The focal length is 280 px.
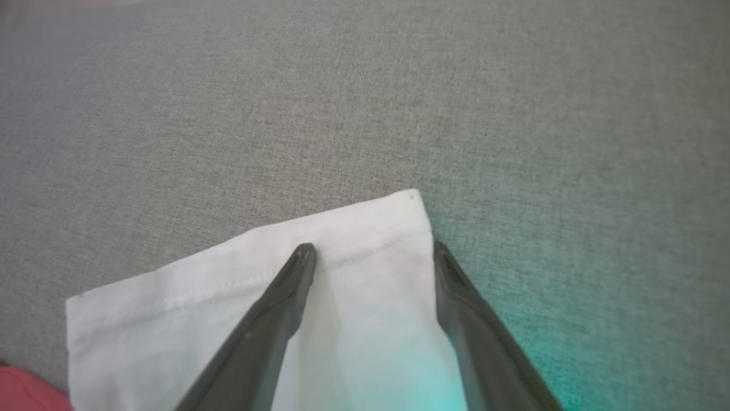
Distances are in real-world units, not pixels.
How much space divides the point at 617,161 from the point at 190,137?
17.6 centimetres

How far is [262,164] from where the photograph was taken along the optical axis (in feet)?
0.393

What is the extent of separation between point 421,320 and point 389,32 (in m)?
0.126

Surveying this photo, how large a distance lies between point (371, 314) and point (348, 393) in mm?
26

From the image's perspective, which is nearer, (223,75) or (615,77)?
(615,77)

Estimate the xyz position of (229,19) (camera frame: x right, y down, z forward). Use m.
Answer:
(-0.077, -0.118, 0.155)

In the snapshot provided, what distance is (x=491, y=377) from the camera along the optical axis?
6.0cm

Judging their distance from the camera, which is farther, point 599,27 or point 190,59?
point 190,59

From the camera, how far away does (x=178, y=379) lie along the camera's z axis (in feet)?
0.325

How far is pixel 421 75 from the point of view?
117 millimetres

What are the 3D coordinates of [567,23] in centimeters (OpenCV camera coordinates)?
(8.5, -8.6, 11.3)

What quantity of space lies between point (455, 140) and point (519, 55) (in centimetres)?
4.8

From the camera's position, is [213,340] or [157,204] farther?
[157,204]

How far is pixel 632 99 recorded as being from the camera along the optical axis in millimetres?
98

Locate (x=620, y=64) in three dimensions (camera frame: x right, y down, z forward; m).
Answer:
(0.099, -0.063, 0.103)

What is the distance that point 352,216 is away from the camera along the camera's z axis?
0.347ft

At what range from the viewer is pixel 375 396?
88mm

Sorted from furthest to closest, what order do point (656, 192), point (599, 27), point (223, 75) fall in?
point (223, 75) > point (599, 27) > point (656, 192)

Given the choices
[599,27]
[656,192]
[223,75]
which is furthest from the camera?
[223,75]

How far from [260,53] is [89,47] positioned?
0.484ft

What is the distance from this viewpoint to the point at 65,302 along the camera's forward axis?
0.417 ft

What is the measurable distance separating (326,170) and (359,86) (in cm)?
4.1

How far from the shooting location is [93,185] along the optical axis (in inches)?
5.51
